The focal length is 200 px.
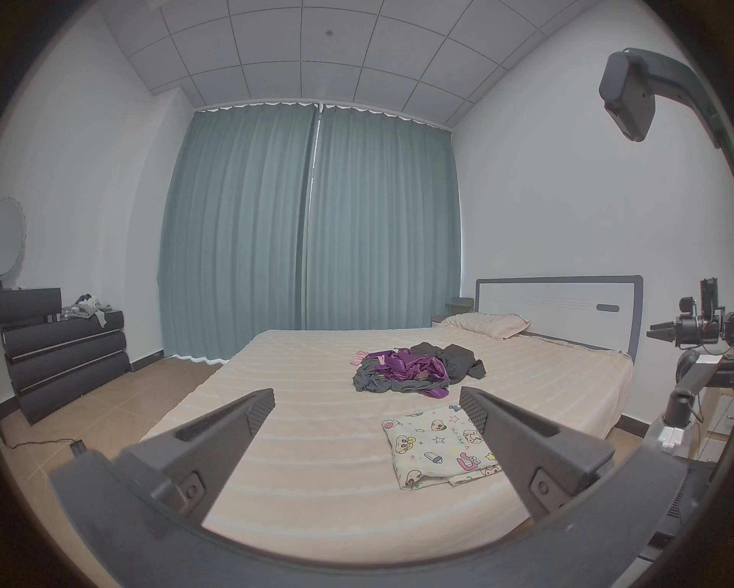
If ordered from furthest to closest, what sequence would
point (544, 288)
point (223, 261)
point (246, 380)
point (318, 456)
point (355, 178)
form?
point (355, 178), point (223, 261), point (544, 288), point (246, 380), point (318, 456)

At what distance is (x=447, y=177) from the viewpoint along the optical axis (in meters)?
2.10

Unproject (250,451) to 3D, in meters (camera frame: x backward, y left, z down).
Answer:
(-0.313, 0.244, 0.332)

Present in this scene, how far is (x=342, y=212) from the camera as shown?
185.0cm

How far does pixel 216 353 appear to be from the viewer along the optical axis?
1665 mm

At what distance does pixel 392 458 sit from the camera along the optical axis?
338 millimetres

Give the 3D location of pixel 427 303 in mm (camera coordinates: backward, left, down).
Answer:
(-2125, -675, 98)

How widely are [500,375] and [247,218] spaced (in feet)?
7.28

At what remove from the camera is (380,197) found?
1.93 metres

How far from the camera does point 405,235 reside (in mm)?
2001

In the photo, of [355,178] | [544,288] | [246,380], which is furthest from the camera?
[355,178]

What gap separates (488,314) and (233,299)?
240.2cm

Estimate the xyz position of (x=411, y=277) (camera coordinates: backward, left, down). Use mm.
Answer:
(-2054, -474, -180)

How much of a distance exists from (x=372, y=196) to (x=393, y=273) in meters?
0.82

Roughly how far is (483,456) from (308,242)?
6.081 ft

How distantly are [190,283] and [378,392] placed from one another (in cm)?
204.8

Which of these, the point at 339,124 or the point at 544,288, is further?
the point at 339,124

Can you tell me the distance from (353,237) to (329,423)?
5.528 ft

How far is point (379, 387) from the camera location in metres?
0.63

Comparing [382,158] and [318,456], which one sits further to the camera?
[382,158]

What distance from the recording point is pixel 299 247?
178.0 centimetres

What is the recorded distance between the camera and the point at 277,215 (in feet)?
5.63
